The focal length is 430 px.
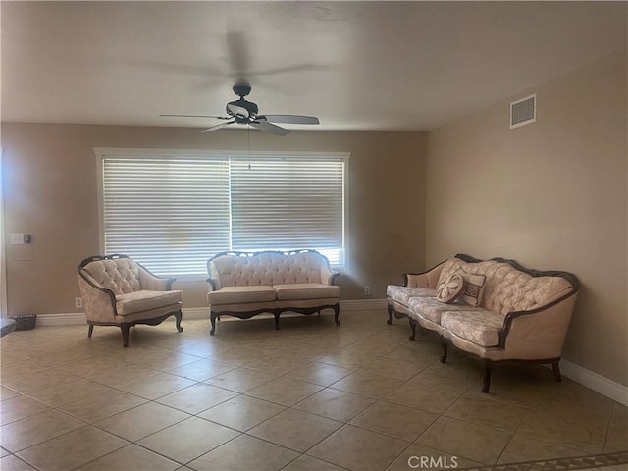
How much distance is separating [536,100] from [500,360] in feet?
8.48

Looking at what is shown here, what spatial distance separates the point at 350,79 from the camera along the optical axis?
407 cm

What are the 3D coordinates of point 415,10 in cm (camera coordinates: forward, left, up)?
(266, -63, 139)

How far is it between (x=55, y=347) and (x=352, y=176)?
14.8ft

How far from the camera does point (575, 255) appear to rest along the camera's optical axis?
12.5 feet

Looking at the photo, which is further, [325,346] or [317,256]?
[317,256]

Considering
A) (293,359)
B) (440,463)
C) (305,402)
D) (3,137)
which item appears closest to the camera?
(440,463)

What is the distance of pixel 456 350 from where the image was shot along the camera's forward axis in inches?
169

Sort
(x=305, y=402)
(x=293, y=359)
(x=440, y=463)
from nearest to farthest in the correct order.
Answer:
(x=440, y=463)
(x=305, y=402)
(x=293, y=359)

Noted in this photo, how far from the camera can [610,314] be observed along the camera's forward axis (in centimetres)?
348

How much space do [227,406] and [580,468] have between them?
7.68 feet

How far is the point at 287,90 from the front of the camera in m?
4.39

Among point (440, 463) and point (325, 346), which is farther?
point (325, 346)

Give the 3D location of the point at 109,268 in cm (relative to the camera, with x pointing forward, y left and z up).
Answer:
(555, 263, -42)

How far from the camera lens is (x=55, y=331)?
563 cm

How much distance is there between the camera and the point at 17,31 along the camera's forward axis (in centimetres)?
295

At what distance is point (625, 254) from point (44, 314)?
264 inches

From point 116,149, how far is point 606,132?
5750mm

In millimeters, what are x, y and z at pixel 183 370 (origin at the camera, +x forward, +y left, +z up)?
(4137, 1253, -1291)

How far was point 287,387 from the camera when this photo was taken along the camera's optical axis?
369 centimetres

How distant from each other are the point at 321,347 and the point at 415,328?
1.13 m

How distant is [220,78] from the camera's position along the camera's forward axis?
3945 millimetres

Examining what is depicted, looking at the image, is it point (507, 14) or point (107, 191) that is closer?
point (507, 14)
